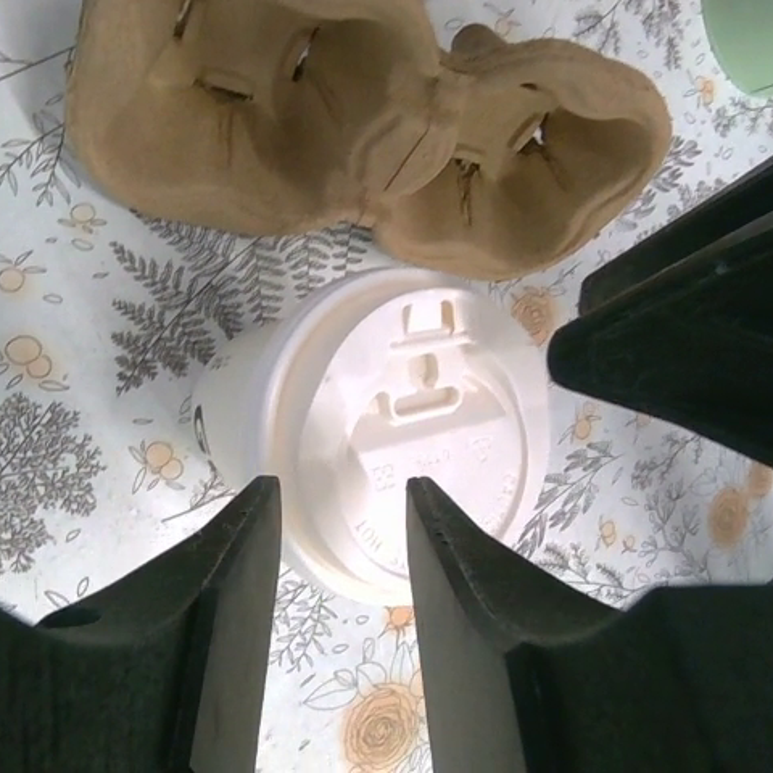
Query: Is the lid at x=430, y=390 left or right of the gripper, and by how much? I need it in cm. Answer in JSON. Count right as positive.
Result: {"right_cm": 2.1}
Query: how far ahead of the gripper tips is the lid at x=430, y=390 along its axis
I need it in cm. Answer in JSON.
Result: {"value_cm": 3.2}
